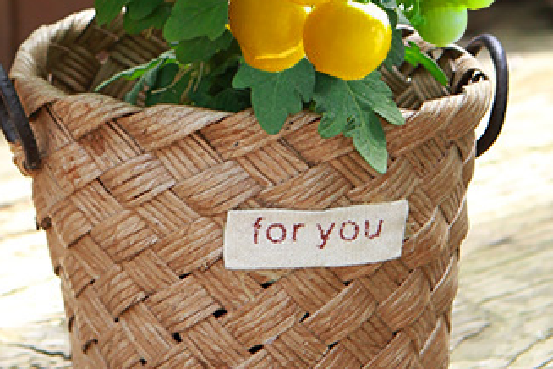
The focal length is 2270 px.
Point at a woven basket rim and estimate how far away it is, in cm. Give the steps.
Pixel: (200, 117)
Opposite edges: (10, 73), (487, 100)
Size in the image = sqrt((487 - 10)^2 + (100 - 73)^2) = 478 px
Real size ≈ 14.3 cm
Depth = focal length * real size / size in the image = 2270 * 14.3 / 478 = 67.9 cm
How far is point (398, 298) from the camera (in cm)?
67.1
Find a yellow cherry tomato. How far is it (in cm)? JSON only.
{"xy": [266, 26], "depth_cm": 62.4}
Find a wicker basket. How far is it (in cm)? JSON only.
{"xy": [242, 329], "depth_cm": 65.9}
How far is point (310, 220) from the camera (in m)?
0.651
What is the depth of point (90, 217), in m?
0.670
